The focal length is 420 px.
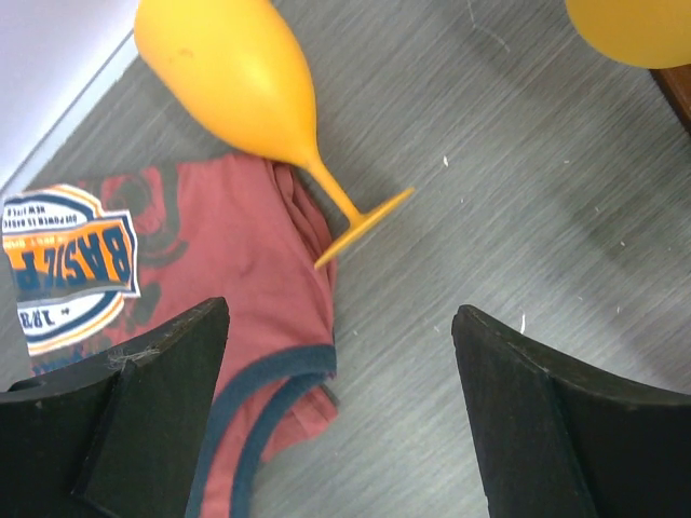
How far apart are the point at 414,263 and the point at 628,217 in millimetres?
139

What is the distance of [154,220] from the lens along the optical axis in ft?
0.953

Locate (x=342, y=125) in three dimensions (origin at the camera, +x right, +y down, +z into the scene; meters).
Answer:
(-0.002, -0.092, 0.288)

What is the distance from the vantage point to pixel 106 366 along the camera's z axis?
0.085 m

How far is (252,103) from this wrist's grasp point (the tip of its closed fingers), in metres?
0.144

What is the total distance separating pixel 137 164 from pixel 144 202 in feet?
0.129

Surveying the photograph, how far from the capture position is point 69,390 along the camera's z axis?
0.227 feet

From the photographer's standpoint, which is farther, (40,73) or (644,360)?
(40,73)

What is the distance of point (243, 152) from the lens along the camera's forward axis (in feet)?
0.902

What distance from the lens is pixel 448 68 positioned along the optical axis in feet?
0.903

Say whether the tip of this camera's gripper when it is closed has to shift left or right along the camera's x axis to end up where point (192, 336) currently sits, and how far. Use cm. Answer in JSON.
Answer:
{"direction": "left", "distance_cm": 4.0}

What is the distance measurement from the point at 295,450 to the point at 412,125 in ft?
0.808

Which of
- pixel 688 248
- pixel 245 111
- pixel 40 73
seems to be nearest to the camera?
pixel 245 111

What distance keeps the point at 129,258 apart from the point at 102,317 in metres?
0.052

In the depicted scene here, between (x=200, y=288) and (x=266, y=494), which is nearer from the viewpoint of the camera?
(x=200, y=288)

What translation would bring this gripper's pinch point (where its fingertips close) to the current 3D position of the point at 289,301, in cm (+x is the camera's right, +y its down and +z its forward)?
(-3.3, 0.9, 12.1)

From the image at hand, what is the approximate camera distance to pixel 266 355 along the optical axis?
0.868ft

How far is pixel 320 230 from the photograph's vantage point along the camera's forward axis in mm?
283

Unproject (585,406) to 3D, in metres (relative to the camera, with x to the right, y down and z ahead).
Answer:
(0.039, 0.024, 0.068)

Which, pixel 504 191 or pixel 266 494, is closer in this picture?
pixel 504 191

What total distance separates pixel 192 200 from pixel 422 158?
0.156 meters

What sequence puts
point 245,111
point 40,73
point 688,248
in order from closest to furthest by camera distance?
point 245,111 → point 688,248 → point 40,73

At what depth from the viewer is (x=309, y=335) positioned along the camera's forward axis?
0.263 m

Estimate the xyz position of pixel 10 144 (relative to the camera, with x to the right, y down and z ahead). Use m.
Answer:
(-0.257, -0.089, 0.320)

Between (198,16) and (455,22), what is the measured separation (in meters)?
0.160

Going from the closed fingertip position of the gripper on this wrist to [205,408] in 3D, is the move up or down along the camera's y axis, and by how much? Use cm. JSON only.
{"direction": "down", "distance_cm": 2.8}

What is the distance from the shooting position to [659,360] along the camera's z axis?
270 mm
